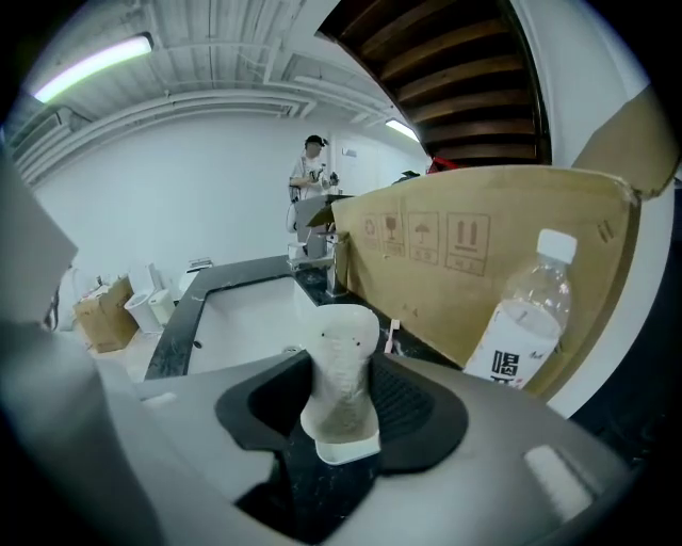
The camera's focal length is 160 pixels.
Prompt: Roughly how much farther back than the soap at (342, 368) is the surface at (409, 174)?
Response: 117.2 centimetres

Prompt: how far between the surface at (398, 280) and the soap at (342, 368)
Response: 23.0 centimetres

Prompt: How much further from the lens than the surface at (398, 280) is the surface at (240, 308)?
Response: 21.2 centimetres

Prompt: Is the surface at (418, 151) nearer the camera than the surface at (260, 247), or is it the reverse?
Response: the surface at (260, 247)

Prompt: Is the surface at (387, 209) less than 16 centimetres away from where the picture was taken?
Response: no

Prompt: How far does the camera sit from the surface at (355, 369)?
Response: 8.7 centimetres

